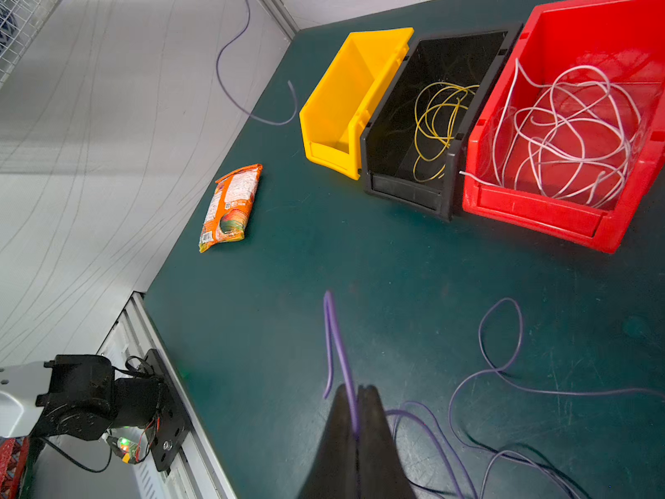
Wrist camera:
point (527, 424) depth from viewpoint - 0.211 m.
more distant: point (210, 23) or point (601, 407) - Point (210, 23).
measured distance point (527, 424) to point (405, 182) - 0.230 m.
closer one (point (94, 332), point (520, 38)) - Point (520, 38).
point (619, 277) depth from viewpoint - 0.209 m.
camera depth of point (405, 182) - 0.306 m.
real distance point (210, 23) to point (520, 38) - 0.641 m.
